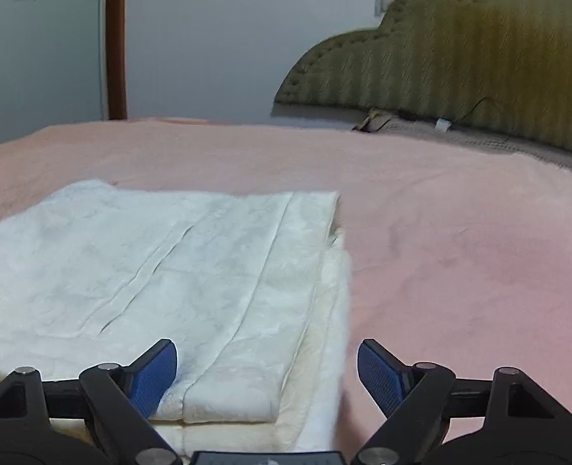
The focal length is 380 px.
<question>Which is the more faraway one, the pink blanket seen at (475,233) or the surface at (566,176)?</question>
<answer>the surface at (566,176)</answer>
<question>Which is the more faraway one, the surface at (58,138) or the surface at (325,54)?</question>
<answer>the surface at (325,54)</answer>
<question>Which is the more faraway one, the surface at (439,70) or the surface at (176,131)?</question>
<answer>the surface at (439,70)</answer>
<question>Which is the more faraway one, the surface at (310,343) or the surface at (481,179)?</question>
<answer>the surface at (481,179)</answer>
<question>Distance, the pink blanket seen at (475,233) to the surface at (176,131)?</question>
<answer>51.9 centimetres</answer>
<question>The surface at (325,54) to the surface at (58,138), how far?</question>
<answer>96.5 centimetres</answer>
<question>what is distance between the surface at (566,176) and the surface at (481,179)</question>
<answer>27.9 centimetres</answer>
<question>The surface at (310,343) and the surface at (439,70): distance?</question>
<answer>131.5 centimetres</answer>
